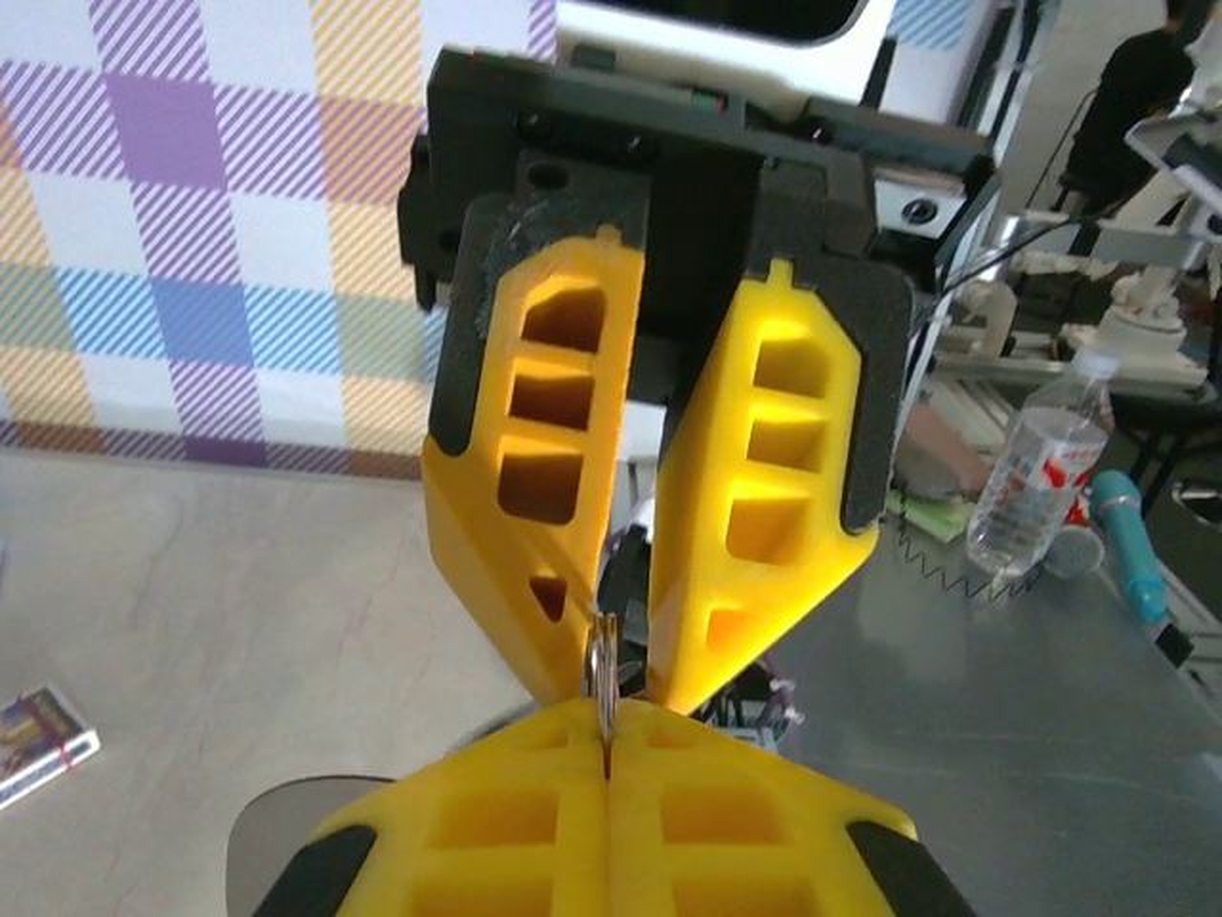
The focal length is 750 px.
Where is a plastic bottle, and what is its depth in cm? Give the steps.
Position in the image: (1062, 425)
Endpoints: (989, 571), (1098, 354)
Apparent span = √((1098 - 989)² + (571 - 354)²) = 243 px
Actual span ≈ 22.2 cm
Depth = focal length · actual span / apparent span = 750 · 22.2 / 243 = 68.5 cm
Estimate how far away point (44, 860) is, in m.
0.41
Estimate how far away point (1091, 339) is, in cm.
119.7
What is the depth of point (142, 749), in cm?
47.5
